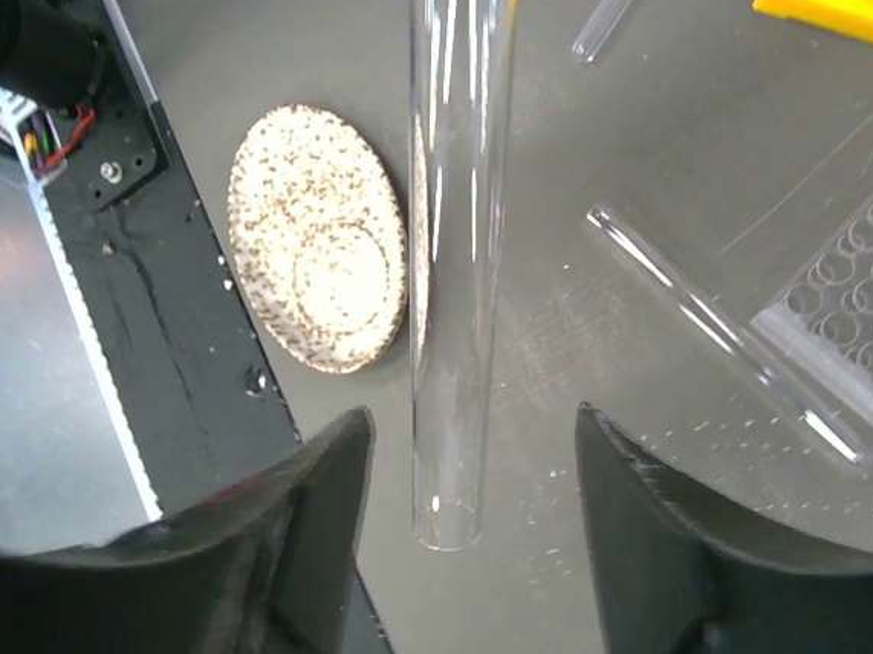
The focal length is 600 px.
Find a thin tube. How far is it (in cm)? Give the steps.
Location: (792, 398)
Edges: (597, 205), (862, 466)
Apparent span = √((862 − 597)² + (466 − 205)²) = 372 px
True span ≈ 18.1 cm
Distance from the camera = focal length × true span ÷ apparent span = 600 × 18.1 ÷ 372 = 29.2 cm
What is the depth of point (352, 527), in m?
0.128
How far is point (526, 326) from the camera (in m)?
0.329
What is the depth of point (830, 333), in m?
0.257
